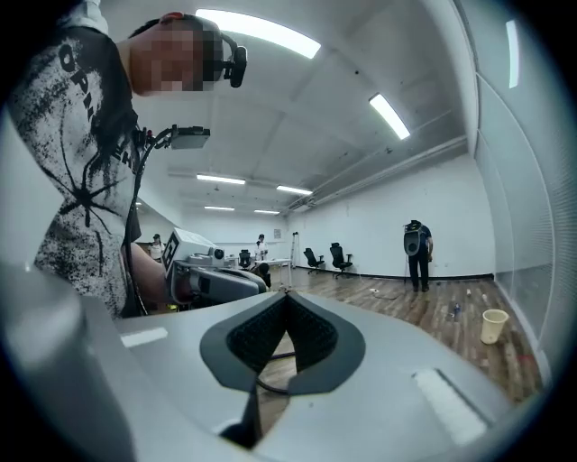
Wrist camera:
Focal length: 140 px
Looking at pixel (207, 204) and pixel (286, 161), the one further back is pixel (207, 204).
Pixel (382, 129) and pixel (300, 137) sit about 6.8 feet from each other.
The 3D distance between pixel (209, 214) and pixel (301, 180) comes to 14.3 feet.
